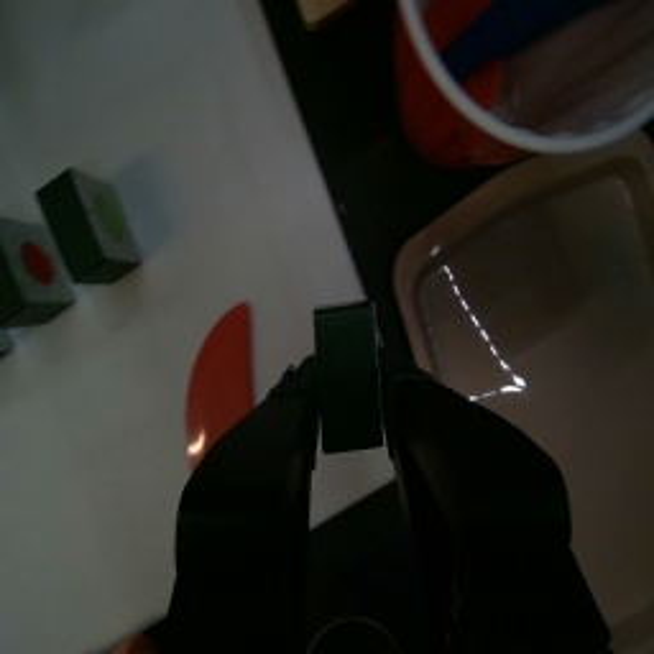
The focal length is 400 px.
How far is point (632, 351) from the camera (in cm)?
21.5
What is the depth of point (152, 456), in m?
0.224
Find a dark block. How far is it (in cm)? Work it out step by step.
Pixel: (88, 220)
Endpoints: (58, 239), (121, 212)
Size in pixels = sqrt((121 - 58)**2 + (239 - 212)**2) = 69 px
Physical size ~ 3.4 cm
Distance from the camera = focal length * physical size / size in pixels = 400 * 3.4 / 69 = 19.7 cm
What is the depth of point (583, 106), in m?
0.144
